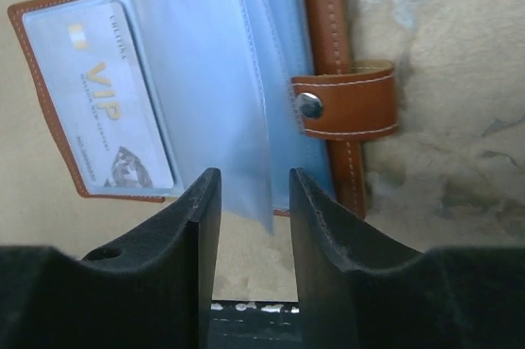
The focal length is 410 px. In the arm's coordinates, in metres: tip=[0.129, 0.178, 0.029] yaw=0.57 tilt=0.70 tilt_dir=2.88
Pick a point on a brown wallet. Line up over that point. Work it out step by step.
Brown wallet: at (355, 93)
Going straight down, the gripper lands at: (267, 166)
Error right in the image ≈ 0.033 m
Error up in the image ≈ 0.036 m
Image right, in the arm's axes = (cos(yaw), sin(yaw)) = (cos(0.57), sin(0.57)) = (0.842, 0.540)
Image up, in the arm's axes = (-sin(yaw), cos(yaw)) = (-0.540, 0.842)
Move = error right × image right + error up × image up = 0.033 × (0.842, 0.540) + 0.036 × (-0.540, 0.842) = (0.008, 0.048) m
Target = tip + move = (0.129, 0.178) + (0.008, 0.048) = (0.137, 0.226) m
Length of the move = √(0.008² + 0.048²) = 0.049 m
Lined up before moving (within 0.02 m)? 0.049 ≥ 0.02, so no
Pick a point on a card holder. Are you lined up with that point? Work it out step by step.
Card holder: at (303, 41)
Going straight down, the gripper lands at: (267, 166)
Error right in the image ≈ 0.015 m
Error up in the image ≈ 0.049 m
Image right, in the arm's axes = (cos(yaw), sin(yaw)) = (cos(0.57), sin(0.57)) = (0.842, 0.540)
Image up, in the arm's axes = (-sin(yaw), cos(yaw)) = (-0.540, 0.842)
Move = error right × image right + error up × image up = 0.015 × (0.842, 0.540) + 0.049 × (-0.540, 0.842) = (-0.014, 0.049) m
Target = tip + move = (0.129, 0.178) + (-0.014, 0.049) = (0.115, 0.227) m
Length of the move = √((-0.014)² + 0.049²) = 0.051 m
Lined up (within 0.02 m)? 0.051 ≥ 0.02, so no
